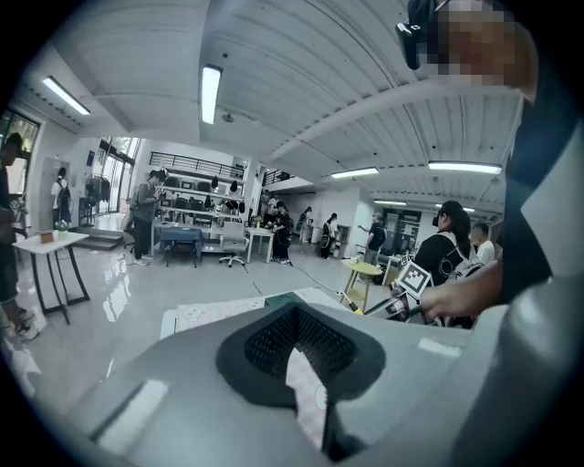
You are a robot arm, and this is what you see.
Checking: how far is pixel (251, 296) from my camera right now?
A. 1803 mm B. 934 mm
A. 1803 mm
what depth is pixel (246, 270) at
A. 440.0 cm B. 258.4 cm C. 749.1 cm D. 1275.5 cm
B. 258.4 cm
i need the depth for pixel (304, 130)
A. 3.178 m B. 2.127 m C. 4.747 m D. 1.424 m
B. 2.127 m
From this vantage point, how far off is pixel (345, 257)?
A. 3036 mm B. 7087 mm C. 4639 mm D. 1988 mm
C. 4639 mm
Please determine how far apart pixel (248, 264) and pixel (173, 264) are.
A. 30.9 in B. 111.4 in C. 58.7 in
C. 58.7 in
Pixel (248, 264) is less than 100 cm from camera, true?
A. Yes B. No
B. No
